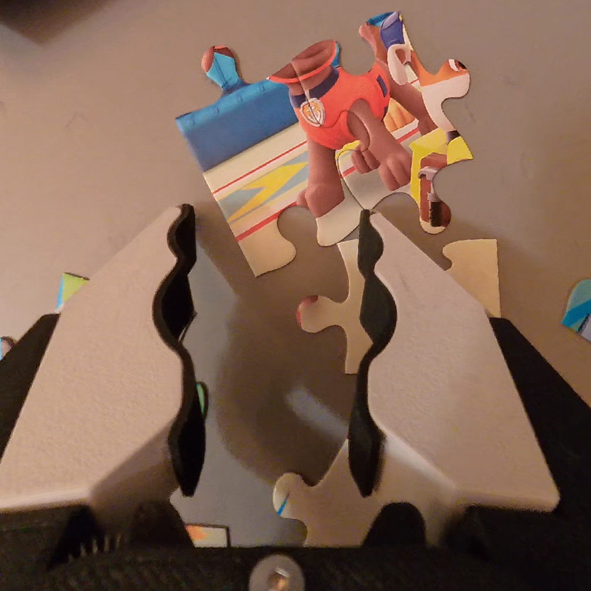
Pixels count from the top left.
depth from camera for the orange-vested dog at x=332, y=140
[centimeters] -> 15.9 centimeters
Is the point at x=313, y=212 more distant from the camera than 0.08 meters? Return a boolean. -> true
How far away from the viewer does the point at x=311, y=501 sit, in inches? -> 6.3 inches
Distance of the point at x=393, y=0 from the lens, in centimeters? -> 16.1 centimeters
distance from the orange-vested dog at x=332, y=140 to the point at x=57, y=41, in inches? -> 3.7 inches
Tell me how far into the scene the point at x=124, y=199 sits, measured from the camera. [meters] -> 0.150 meters
